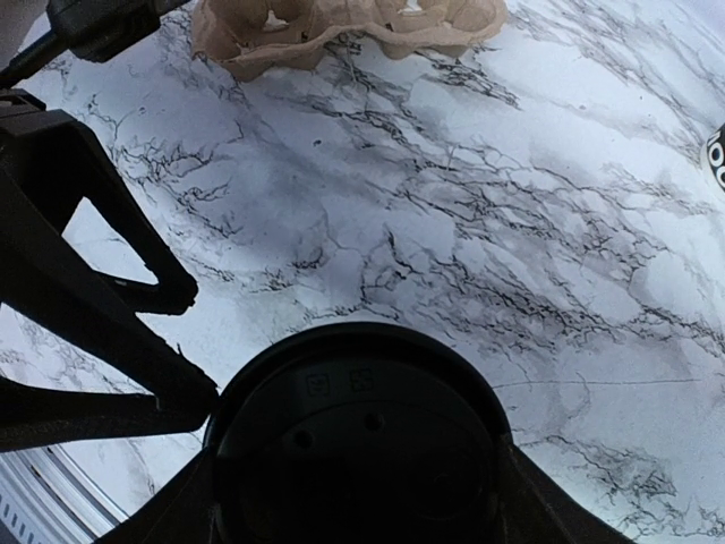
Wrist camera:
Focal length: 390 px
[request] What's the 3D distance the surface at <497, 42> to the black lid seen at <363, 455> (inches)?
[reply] 11.8in
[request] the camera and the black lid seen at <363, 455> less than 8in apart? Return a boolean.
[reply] True
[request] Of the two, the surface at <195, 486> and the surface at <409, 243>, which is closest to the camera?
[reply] The surface at <195, 486>
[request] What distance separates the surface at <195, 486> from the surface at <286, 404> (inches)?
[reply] 1.2in
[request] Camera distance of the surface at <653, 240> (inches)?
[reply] 8.7in
